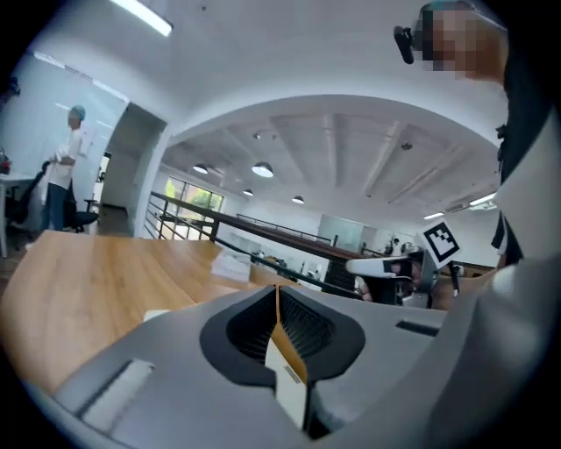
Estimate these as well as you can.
straight-line distance the point at [297, 103] to the point at [199, 243] (centimetres) = 143.0
the point at [237, 112] depth estimate (centimetres) = 122.2
additional distance the point at [201, 248] beyond the point at [245, 280] (centimetres) = 20.2
less depth (the point at [297, 103] vs the point at [216, 110]) = point at [297, 103]
the point at [216, 110]–the point at [187, 126] distance (centimetres) = 75.7
the point at [187, 126] depth (from camera) (centimetres) = 167.3
the point at [199, 243] camera range (centimetres) = 80.9
